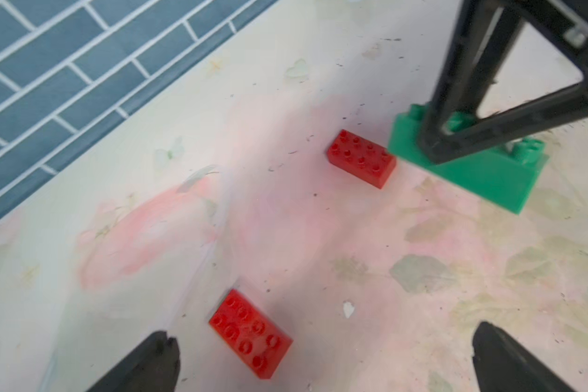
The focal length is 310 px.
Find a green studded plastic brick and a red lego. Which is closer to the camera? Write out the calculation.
Green studded plastic brick: pixel (498, 173), depth ≈ 14.3 cm
Red lego: pixel (255, 338), depth ≈ 24.6 cm
Depths: 14.3 < 24.6
Answer: green studded plastic brick
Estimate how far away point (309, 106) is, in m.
0.380
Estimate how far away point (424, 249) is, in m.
0.267
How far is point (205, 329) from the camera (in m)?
0.277
